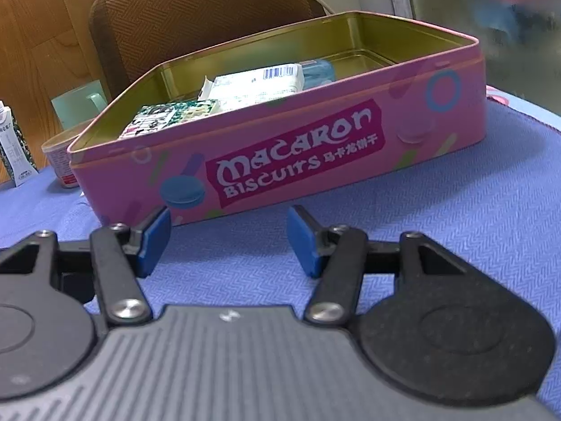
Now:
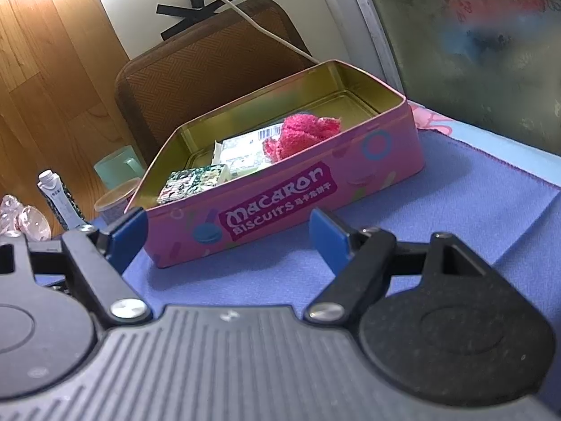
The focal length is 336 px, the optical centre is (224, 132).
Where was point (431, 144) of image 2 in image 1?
[488, 111]
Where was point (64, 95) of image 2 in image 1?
[31, 16]
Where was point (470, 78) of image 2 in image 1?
[505, 58]
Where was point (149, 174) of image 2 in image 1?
[113, 107]
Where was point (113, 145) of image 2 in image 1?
[78, 81]
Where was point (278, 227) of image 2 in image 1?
[291, 194]
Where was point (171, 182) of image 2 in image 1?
[139, 118]
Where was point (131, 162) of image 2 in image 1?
[96, 98]
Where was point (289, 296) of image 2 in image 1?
hidden
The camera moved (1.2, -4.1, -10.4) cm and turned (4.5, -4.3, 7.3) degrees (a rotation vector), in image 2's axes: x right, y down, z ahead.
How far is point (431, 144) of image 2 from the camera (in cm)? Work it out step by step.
In image 1: (488, 111)
Lens distortion: too large to triangulate
Depth by eye ~ 29.9 cm
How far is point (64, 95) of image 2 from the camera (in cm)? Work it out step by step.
In image 1: (31, 16)
Lens distortion: too large to triangulate
Depth by eye ~ 61.9 cm
